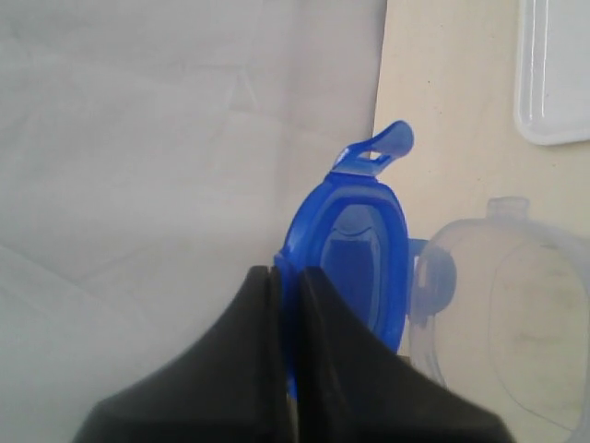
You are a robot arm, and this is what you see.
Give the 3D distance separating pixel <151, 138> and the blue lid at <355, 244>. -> Approx. 34.4 cm
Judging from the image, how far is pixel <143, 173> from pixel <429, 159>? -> Approx. 28.2 cm
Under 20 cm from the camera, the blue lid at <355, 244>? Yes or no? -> Yes
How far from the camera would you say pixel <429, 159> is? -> Approx. 44.7 cm
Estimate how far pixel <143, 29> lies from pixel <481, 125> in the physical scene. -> Approx. 33.3 cm
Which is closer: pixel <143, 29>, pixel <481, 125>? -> Pixel <481, 125>
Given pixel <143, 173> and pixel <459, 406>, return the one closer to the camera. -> Pixel <459, 406>
